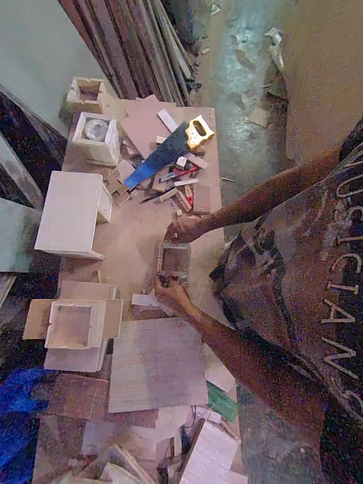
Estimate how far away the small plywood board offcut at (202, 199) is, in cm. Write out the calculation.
Edge pixels: (201, 184), (201, 215)
True size ≈ 10.7 cm
Size in pixels = 215 - 184 = 31 px
Focal length ≈ 190 px
Distance = focal length · true size / size in pixels = 190 · 10.7 / 31 = 65.6 cm
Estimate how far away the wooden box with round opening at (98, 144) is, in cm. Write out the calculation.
Edge pixels: (97, 114), (97, 165)
True size ≈ 16.8 cm
Size in pixels = 165 - 114 = 51 px
Distance = focal length · true size / size in pixels = 190 · 16.8 / 51 = 62.6 cm
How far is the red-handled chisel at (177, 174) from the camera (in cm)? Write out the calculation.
Edge pixels: (159, 179), (198, 167)
True size ≈ 14.0 cm
Size in pixels = √((198 - 159)² + (179 - 167)²) = 41 px
Distance = focal length · true size / size in pixels = 190 · 14.0 / 41 = 64.9 cm
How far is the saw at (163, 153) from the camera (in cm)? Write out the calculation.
Edge pixels: (123, 184), (207, 124)
True size ≈ 36.2 cm
Size in pixels = √((207 - 123)² + (184 - 124)²) = 103 px
Distance = focal length · true size / size in pixels = 190 · 36.2 / 103 = 66.8 cm
